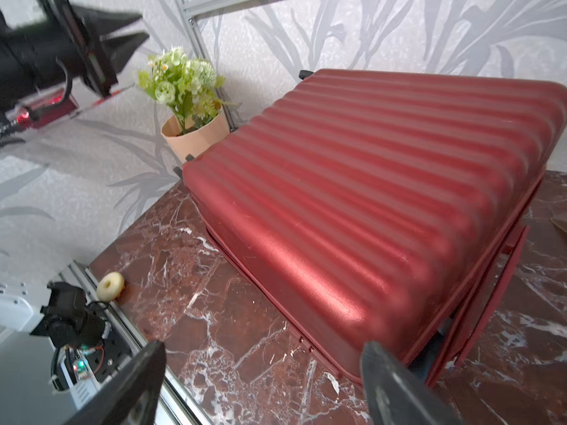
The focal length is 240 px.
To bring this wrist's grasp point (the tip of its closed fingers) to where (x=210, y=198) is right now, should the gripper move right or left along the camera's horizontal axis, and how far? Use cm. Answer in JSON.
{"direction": "left", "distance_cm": 9.4}

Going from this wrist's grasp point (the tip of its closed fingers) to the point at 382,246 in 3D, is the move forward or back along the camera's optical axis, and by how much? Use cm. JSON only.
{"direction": "forward", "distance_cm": 12.1}

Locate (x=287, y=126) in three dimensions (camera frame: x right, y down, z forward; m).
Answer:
(0.005, -0.129, 0.387)

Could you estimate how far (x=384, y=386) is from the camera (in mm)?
81

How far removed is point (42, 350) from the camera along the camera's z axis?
1.663 feet

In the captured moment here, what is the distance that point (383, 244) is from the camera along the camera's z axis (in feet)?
0.711

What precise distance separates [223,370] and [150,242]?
415 mm

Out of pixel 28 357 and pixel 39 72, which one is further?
pixel 28 357

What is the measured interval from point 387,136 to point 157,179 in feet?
2.601

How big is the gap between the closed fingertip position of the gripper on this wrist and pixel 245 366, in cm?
37.9

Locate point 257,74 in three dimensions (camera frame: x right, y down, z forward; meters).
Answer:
(-0.090, -0.427, 0.791)

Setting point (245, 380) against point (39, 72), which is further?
point (245, 380)

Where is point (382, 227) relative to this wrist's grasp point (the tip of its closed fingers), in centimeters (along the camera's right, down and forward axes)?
(9.7, -3.9, 13.2)

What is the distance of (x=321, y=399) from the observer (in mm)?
364

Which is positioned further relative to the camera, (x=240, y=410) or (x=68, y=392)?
(x=68, y=392)

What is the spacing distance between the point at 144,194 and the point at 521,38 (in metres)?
0.998

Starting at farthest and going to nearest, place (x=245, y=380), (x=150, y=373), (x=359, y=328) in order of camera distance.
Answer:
(x=245, y=380) > (x=359, y=328) > (x=150, y=373)

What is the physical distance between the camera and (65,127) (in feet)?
1.943

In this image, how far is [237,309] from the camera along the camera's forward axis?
47.9 cm

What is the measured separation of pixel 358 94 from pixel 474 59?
0.292 meters

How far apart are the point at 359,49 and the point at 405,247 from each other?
1.820ft

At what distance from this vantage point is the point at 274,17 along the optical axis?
0.643 m

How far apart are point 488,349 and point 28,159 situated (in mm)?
1009

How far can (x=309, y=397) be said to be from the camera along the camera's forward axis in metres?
0.369

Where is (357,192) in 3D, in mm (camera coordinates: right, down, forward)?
(76, -20, 261)

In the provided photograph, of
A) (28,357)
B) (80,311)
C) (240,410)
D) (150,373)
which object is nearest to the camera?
(150,373)

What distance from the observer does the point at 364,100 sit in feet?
1.238
